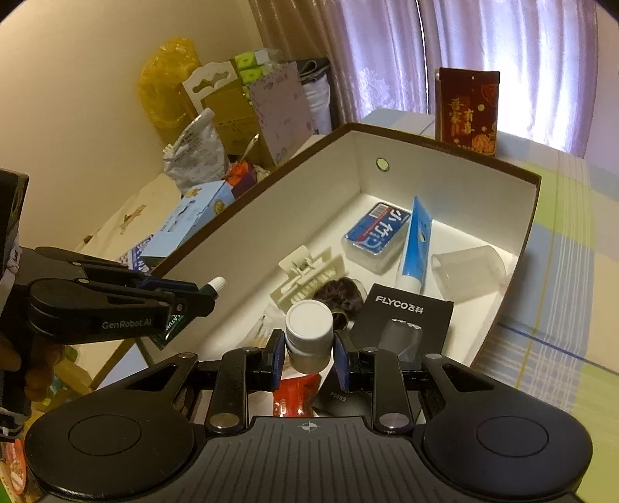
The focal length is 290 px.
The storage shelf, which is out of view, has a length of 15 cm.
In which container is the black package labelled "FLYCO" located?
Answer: The black package is in the large open box with a white interior.
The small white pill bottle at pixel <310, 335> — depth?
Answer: ~11.6 cm
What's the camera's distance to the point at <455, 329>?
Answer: ~25.4 cm
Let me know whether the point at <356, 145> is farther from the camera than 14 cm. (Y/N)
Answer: Y
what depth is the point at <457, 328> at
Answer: ~25.4 cm
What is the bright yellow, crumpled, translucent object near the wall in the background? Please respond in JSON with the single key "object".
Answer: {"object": "plastic bag"}
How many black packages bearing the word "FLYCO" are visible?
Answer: There is one black package bearing that word.
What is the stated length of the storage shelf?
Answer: The stated length of the storage shelf is 15 cm.
